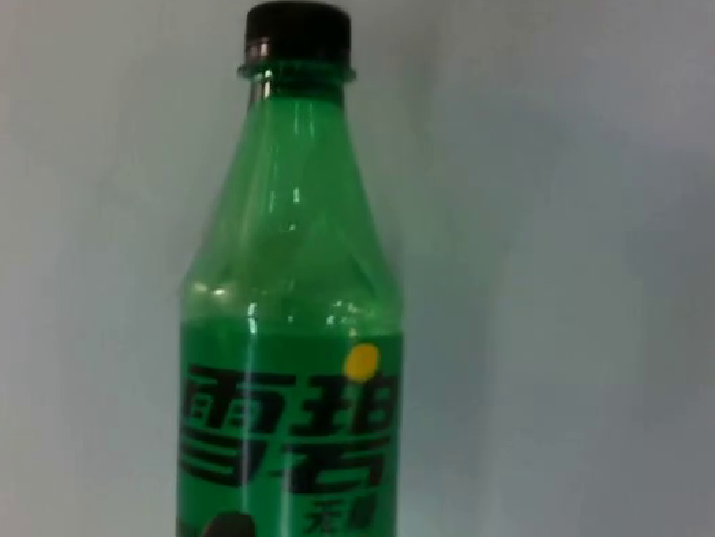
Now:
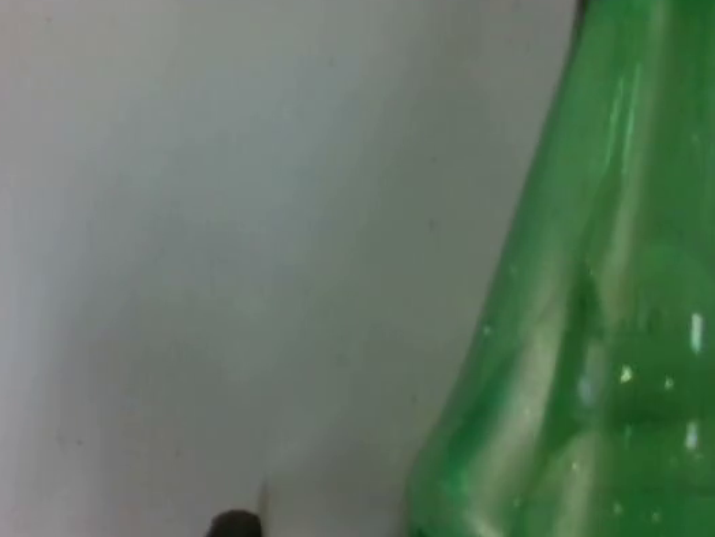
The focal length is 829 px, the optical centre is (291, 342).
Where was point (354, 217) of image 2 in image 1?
[188, 189]
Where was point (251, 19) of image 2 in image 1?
[148, 100]
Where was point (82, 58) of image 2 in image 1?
[73, 110]
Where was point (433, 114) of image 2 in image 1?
[224, 146]
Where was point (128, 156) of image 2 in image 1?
[90, 154]
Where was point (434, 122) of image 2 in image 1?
[225, 150]
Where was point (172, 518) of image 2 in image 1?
[96, 324]
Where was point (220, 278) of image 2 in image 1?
[126, 211]
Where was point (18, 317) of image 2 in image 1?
[33, 223]
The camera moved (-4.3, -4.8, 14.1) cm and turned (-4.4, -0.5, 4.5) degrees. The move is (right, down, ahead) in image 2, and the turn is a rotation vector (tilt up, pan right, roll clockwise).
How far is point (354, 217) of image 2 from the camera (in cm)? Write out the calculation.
In image 1: (188, 189)
Lens distortion: small
With the camera's turn undone = (188, 189) rotated by (4.4, 0.5, -4.5) degrees = (179, 131)
Disparity in x = 179 − 354 = -175 px
Pixels from centre = 179 − 291 = -112 px
Depth = (focal length × move right − pixels from centre × move ahead) / disparity = (829 × (-4.3) − (-112) × 14.1) / (-175) = (-3564.7 − (-1579.2)) / (-175) = -1985.5 / (-175) = 11.3 cm
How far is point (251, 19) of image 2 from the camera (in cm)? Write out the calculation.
In image 1: (148, 100)
Lens distortion: small
With the camera's turn undone = (148, 100) rotated by (4.4, 0.5, -4.5) degrees = (130, 42)
Disparity in x = 130 − 251 = -121 px
Pixels from centre = 130 − 291 = -161 px
Depth = (focal length × move right − pixels from centre × move ahead) / disparity = (829 × (-4.3) − (-161) × 14.1) / (-121) = (-3564.7 − (-2270.1)) / (-121) = -1294.6 / (-121) = 10.7 cm
